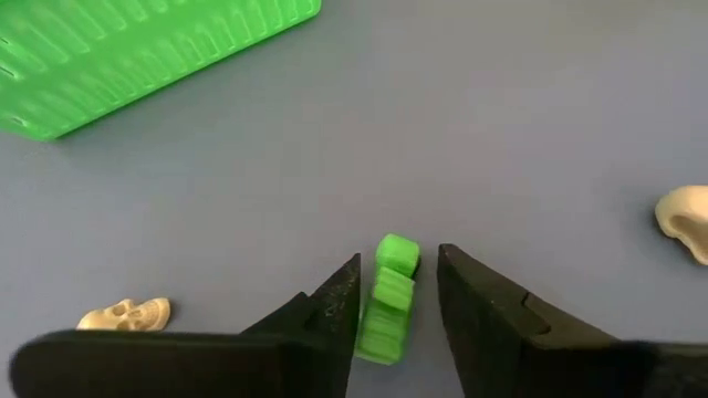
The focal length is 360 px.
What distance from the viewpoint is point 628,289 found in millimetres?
92

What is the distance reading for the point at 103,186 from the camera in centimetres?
12.2

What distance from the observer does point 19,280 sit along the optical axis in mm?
114

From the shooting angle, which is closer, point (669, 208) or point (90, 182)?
point (669, 208)

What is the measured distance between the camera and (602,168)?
104mm

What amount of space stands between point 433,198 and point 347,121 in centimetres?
3.9

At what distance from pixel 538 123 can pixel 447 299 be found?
63 mm

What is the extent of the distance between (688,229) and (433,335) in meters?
0.073

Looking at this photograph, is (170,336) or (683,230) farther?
(683,230)

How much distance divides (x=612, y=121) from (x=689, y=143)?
0.069 ft

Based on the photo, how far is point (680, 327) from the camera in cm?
8.8

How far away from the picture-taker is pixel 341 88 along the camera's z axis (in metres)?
0.125

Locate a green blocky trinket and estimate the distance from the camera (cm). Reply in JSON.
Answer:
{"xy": [387, 299], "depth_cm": 9.3}

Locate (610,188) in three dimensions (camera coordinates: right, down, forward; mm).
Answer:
(73, -4, 102)

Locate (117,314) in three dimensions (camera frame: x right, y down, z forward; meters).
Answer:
(-0.065, 0.030, 0.096)

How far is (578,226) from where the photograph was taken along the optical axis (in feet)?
0.326

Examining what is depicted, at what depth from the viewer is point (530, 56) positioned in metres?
0.121

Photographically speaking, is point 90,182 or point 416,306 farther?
point 90,182
